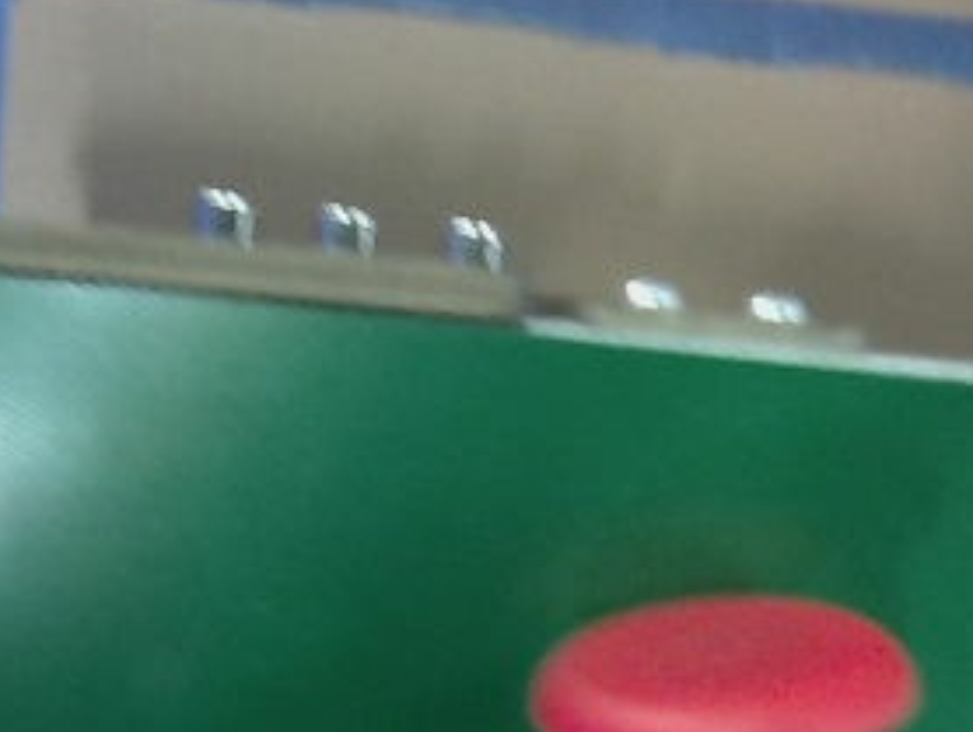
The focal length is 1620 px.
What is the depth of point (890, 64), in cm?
24.4
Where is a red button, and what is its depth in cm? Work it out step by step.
Pixel: (750, 688)
Opposite edges: (533, 706), (917, 685)
Span in pixels = √((917 − 533)² + (706 − 685)²) = 385 px
True span ≈ 4.4 cm
Distance from the camera = focal length × true span / span in pixels = 1620 × 4.4 / 385 = 18.5 cm
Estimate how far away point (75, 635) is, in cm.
18.6
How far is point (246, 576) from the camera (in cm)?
18.5
